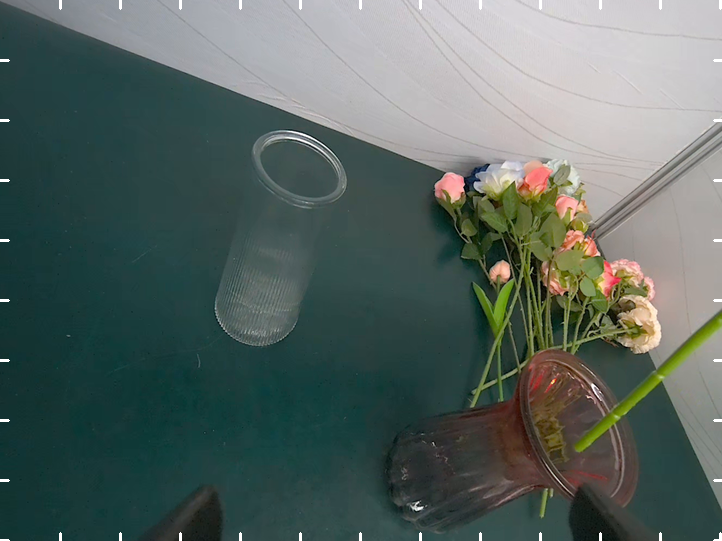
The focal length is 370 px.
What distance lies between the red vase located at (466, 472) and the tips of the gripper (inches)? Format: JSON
{"value_in": 8.4}
